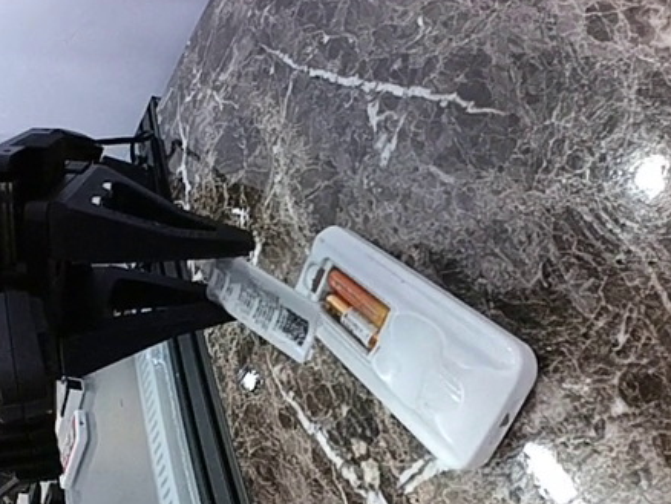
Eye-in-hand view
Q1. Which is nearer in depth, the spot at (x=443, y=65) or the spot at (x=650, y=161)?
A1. the spot at (x=650, y=161)

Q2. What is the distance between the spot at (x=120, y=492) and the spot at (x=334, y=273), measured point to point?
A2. about 0.385 m

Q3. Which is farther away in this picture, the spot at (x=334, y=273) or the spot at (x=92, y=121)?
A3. the spot at (x=92, y=121)

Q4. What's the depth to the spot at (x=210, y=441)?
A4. about 0.332 m

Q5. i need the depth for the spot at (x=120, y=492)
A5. about 0.454 m

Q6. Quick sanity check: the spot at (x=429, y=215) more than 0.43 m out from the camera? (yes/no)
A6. no

